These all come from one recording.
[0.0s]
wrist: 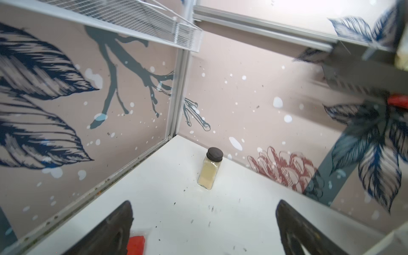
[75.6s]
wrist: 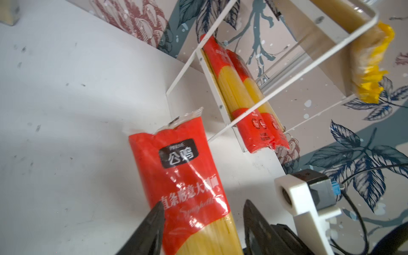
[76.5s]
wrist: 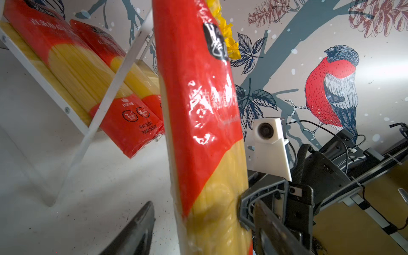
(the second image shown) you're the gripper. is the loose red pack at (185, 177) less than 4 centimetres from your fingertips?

No

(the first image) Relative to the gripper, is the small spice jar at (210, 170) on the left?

No

